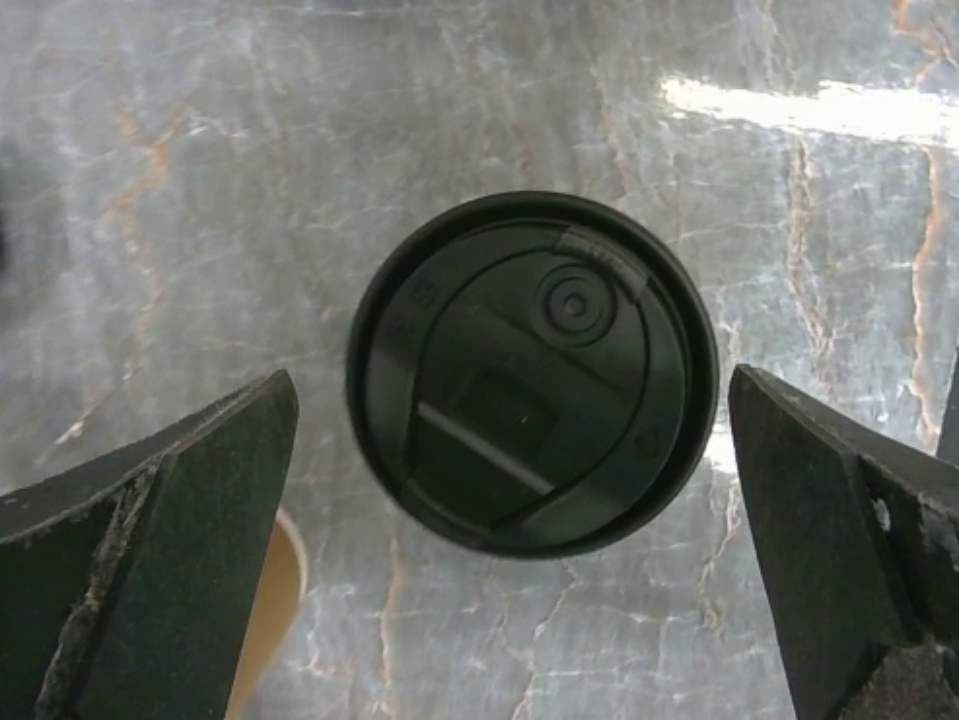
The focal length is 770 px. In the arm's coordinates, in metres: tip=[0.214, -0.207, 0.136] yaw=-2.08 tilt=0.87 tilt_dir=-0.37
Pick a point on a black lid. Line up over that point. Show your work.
Black lid: pixel (535, 370)
Where the gripper would land: (527, 376)
Error right in the image: about 0.002 m
Error up in the image: about 0.002 m
Image right, in the arm's axes = (cos(yaw), sin(yaw)) = (cos(-2.08), sin(-2.08)) = (-0.487, -0.873)
Image up, in the arm's axes = (-sin(yaw), cos(yaw)) = (0.873, -0.487)
Move = error right * image right + error up * image up = 0.002 * (-0.487, -0.873) + 0.002 * (0.873, -0.487) = (0.001, -0.003) m
New position = tip + move = (0.214, -0.207) + (0.001, -0.003) = (0.215, -0.210) m
Distance to move = sqrt(0.001^2 + (-0.003)^2) = 0.003 m
Lined up before moving (within 0.02 m)? 0.003 < 0.02, so yes
